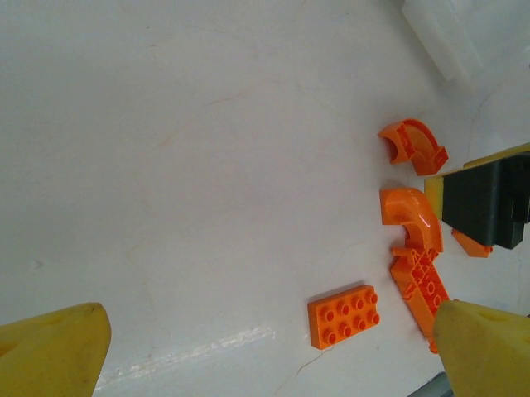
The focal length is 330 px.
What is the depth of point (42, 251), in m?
0.150
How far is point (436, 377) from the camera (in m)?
0.321
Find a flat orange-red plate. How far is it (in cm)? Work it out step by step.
Pixel: (344, 314)
Edge pixels: (335, 294), (350, 336)
Size in the image = sqrt((350 - 335)^2 + (336 - 294)^2) = 45 px
Physical size ≈ 3.2 cm
Distance from the camera = focal length * physical size / size in the image = 330 * 3.2 / 45 = 23.5 cm
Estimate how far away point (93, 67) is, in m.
0.167
